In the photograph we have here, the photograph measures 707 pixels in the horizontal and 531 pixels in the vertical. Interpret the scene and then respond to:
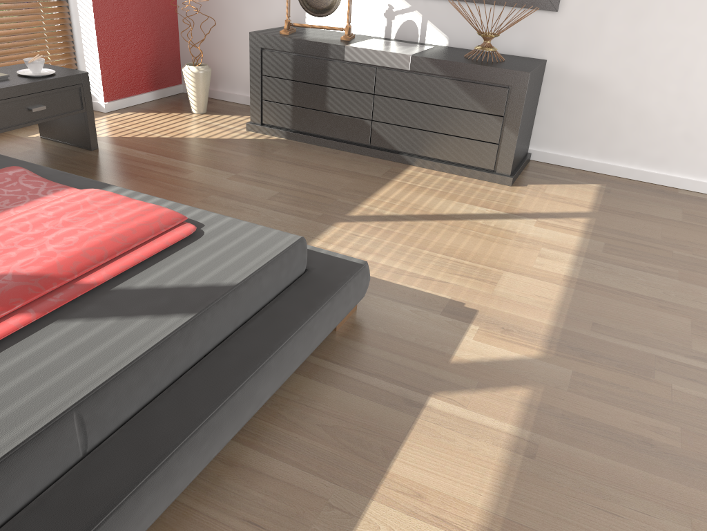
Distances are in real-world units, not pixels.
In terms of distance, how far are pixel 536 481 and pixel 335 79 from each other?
270 centimetres

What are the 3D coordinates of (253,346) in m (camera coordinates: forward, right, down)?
(1.60, -0.26, 0.21)

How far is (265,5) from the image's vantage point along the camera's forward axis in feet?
13.8

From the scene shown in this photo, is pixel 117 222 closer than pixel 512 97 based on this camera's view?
Yes

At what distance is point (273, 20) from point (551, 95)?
1.95 meters

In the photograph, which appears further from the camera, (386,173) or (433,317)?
(386,173)

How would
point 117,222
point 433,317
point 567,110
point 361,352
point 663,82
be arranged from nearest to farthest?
point 117,222
point 361,352
point 433,317
point 663,82
point 567,110

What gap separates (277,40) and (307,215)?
139 centimetres

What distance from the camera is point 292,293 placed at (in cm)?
185

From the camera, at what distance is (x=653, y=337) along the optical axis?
6.96 feet

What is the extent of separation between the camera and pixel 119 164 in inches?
129

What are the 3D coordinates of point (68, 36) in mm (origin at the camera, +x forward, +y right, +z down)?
(3956, -1845, -1479)

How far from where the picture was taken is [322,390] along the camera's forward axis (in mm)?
1753

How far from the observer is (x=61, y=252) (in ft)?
5.33

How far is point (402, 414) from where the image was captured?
169cm

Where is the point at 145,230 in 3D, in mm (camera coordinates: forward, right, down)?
(1796, -611, -102)

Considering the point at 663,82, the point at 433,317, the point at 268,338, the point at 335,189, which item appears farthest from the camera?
the point at 663,82

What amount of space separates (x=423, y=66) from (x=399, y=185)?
0.68 meters

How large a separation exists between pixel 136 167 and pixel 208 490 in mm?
2258

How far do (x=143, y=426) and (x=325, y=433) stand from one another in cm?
48

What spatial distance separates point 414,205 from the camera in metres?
3.05

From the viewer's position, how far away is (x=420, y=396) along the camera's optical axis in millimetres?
1760

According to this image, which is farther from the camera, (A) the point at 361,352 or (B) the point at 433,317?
(B) the point at 433,317
